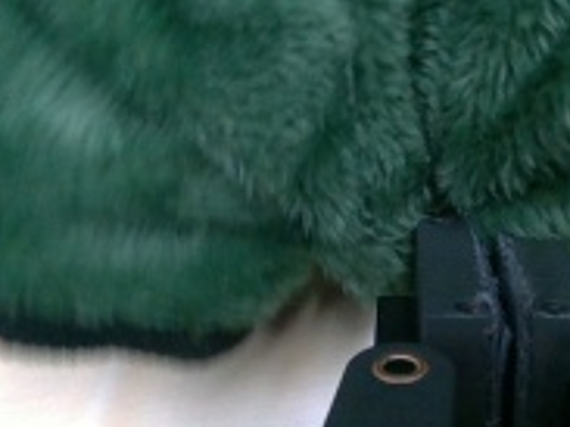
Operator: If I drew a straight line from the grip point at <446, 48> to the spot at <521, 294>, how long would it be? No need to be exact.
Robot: 3 cm
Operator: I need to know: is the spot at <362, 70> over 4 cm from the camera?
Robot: Yes
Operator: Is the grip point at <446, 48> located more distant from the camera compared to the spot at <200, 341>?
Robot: No
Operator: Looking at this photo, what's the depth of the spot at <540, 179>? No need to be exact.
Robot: 9 cm
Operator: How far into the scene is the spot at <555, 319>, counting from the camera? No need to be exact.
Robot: 7 cm
